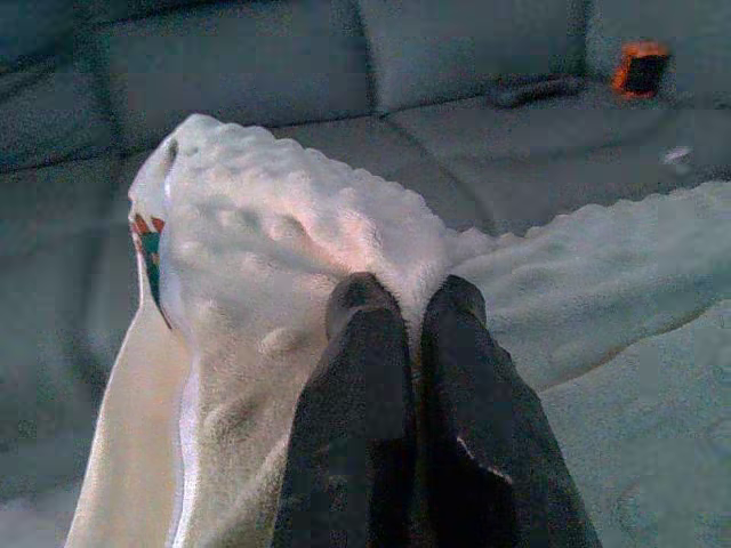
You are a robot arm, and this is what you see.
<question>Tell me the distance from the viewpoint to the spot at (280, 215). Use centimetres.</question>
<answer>13.9 centimetres.</answer>
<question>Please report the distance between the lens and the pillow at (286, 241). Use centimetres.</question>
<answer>13.0 centimetres.</answer>
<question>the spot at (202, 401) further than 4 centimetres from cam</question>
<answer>Yes.</answer>
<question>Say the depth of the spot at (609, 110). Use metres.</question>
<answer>0.941 metres.</answer>
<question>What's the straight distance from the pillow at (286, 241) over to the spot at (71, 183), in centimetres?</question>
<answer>86.3 centimetres.</answer>
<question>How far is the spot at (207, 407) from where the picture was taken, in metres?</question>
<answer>0.088 metres.</answer>
